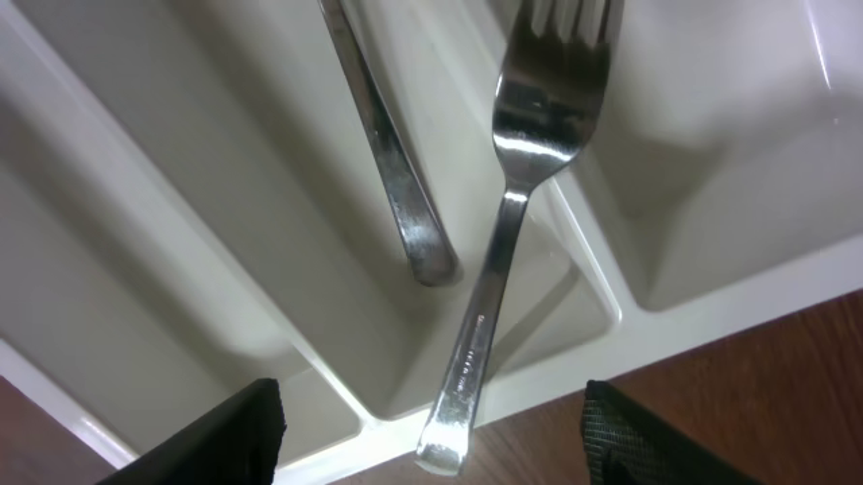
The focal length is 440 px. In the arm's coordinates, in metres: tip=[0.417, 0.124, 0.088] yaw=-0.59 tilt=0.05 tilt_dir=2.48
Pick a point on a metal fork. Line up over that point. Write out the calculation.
Metal fork: at (553, 78)
Spot straight below the gripper: (440, 231)
Offset right in the picture: about 0.028 m
Offset up in the picture: about 0.063 m
Picture right, in the arm's axes = (cos(yaw), sin(yaw)) = (cos(-0.59), sin(-0.59)) = (0.831, -0.556)
Picture up, in the arm's axes = (-sin(yaw), cos(yaw)) = (0.556, 0.831)
Move = offset right * picture right + offset up * picture up = 0.028 * (0.831, -0.556) + 0.063 * (0.556, 0.831) = (0.058, 0.037) m
Target = tip + move = (0.417, 0.124) + (0.058, 0.037) = (0.475, 0.161) m
Distance to move = sqrt(0.058^2 + 0.037^2) = 0.069 m
Lined up already (within 0.02 m)? 0.069 >= 0.02, so no
